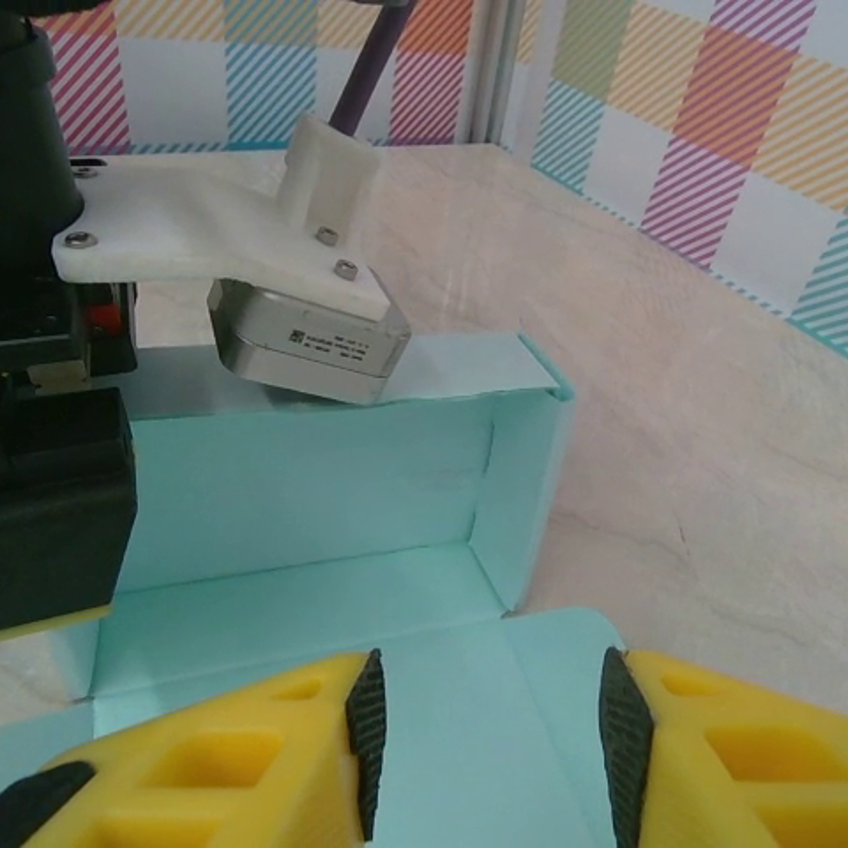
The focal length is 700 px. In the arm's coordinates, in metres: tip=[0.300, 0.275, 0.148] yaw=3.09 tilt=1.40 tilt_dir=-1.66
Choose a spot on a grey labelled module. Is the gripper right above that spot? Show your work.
Grey labelled module: at (308, 336)
Where the gripper would land: below the image
Error right in the image ≈ -0.044 m
Error up in the image ≈ 0.094 m
Image right, in the arm's axes = (cos(yaw), sin(yaw)) = (cos(3.09), sin(3.09)) = (-0.999, 0.052)
Image up, in the arm's axes = (-sin(yaw), cos(yaw)) = (-0.052, -0.999)
Move = error right × image right + error up × image up = -0.044 × (-0.999, 0.052) + 0.094 × (-0.052, -0.999) = (0.039, -0.096) m
New position = tip + move = (0.300, 0.275) + (0.039, -0.096) = (0.339, 0.179) m
Distance to move = √(0.039² + (-0.096)²) = 0.104 m
Lined up (within 0.02 m)? 0.104 ≥ 0.02, so no
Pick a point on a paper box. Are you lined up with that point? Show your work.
Paper box: at (315, 486)
Where the gripper would land: below the image
Error right in the image ≈ -0.045 m
Error up in the image ≈ 0.130 m
Image right, in the arm's axes = (cos(yaw), sin(yaw)) = (cos(3.09), sin(3.09)) = (-0.999, 0.052)
Image up, in the arm's axes = (-sin(yaw), cos(yaw)) = (-0.052, -0.999)
Move = error right × image right + error up × image up = -0.045 × (-0.999, 0.052) + 0.130 × (-0.052, -0.999) = (0.038, -0.132) m
New position = tip + move = (0.300, 0.275) + (0.038, -0.132) = (0.338, 0.143) m
Distance to move = √(0.038² + (-0.132)²) = 0.137 m
Lined up (within 0.02 m)? 0.137 ≥ 0.02, so no
